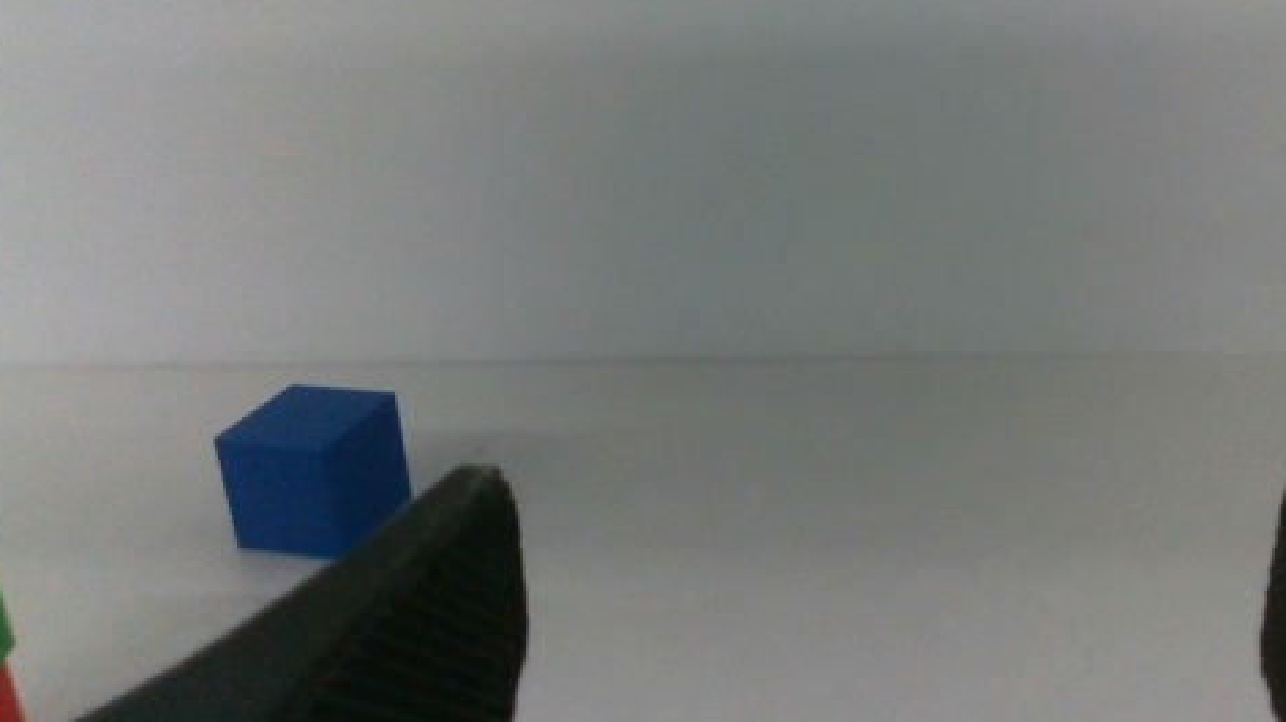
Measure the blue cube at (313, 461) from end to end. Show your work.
Actual size ≈ 7.2 cm
Edge pixels: (313, 388), (313, 557)
Apparent size = 557 − 388 = 169 px
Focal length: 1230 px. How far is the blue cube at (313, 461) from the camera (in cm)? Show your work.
Depth = focal length × actual size / apparent size = 1230 × 7.2 / 169 = 52.4 cm
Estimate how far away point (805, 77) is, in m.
0.623
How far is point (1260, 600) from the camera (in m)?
0.457
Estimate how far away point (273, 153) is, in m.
0.653
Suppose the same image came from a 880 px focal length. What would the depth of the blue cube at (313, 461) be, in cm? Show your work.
Depth = focal length × actual size / apparent size = 880 × 7.2 / 169 = 37.5 cm
